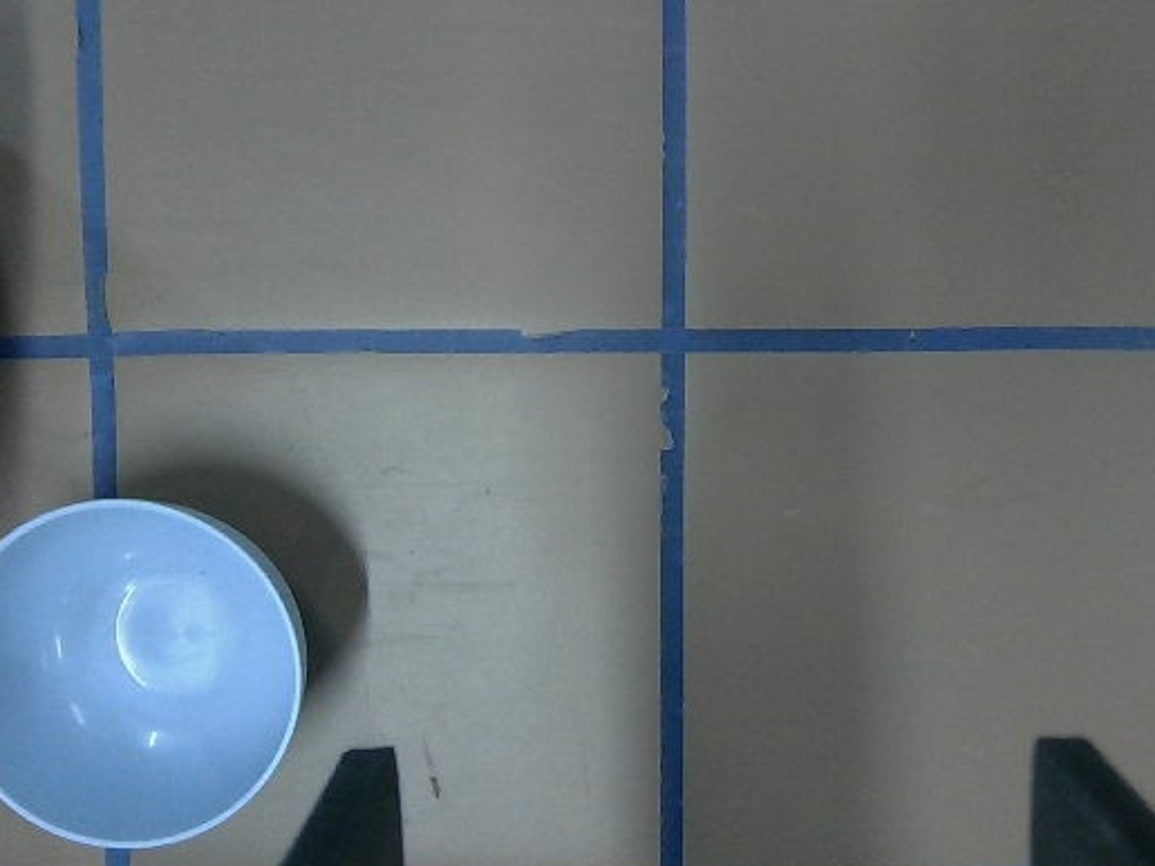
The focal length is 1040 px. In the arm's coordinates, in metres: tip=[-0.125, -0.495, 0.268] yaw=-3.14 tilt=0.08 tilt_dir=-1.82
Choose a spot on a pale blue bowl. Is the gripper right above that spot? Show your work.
Pale blue bowl: at (121, 663)
Where the gripper would land: (650, 503)
Gap right in the image ≈ -0.225 m
Gap up in the image ≈ -0.064 m
Image right, in the arm's axes = (cos(yaw), sin(yaw)) = (cos(-3.14), sin(-3.14)) = (-1.000, -0.002)
Image up, in the arm's axes = (-sin(yaw), cos(yaw)) = (0.002, -1.000)
Move = gap right * image right + gap up * image up = -0.225 * (-1.000, -0.002) + (-0.064) * (0.002, -1.000) = (0.225, 0.064) m
New position = tip + move = (-0.125, -0.495) + (0.225, 0.064) = (0.100, -0.431) m
Distance to move = sqrt(0.225^2 + 0.064^2) = 0.234 m
Lined up (within 0.02 m)? 0.234 >= 0.02, so no
